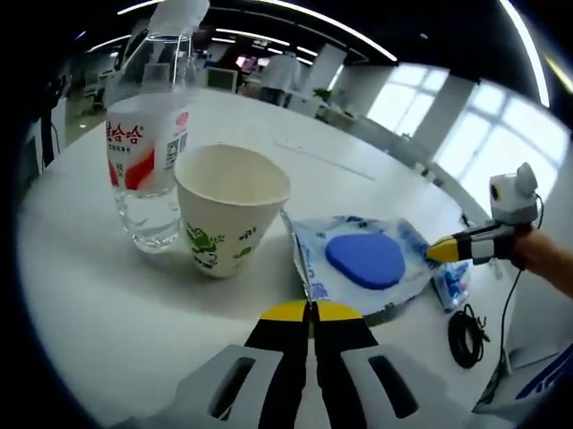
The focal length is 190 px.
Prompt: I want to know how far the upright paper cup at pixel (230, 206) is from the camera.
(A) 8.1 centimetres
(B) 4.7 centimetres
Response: (A)

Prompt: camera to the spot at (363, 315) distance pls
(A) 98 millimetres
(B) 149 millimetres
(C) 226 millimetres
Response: (B)

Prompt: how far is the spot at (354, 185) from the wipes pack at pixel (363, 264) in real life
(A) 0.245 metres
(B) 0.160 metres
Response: (A)

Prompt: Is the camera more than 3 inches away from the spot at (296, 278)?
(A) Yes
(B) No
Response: (A)

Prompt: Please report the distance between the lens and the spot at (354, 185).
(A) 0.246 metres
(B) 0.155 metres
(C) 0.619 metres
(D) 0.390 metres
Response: (D)

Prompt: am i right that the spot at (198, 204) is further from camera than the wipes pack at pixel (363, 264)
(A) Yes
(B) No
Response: (B)

